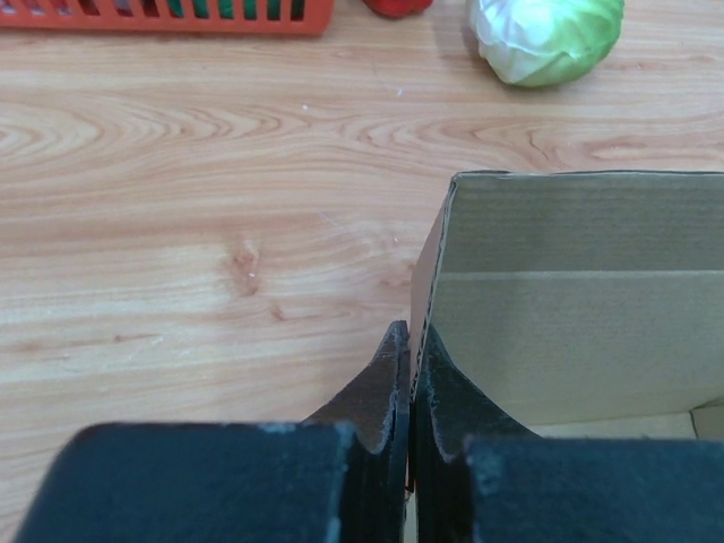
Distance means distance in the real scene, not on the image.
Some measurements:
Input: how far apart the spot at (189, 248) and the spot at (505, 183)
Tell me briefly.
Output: Around 214 mm, point to point.
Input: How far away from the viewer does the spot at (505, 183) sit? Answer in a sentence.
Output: It's roughly 98 mm from the lens.
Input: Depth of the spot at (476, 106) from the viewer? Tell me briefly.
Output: Looks like 332 mm.
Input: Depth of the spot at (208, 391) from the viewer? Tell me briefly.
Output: Close to 245 mm.
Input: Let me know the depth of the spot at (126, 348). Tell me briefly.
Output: Close to 251 mm.
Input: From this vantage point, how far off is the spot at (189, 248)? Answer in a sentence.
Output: The camera is 274 mm from the spot at (189, 248).
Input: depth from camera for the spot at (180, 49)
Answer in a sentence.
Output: That's 330 mm.
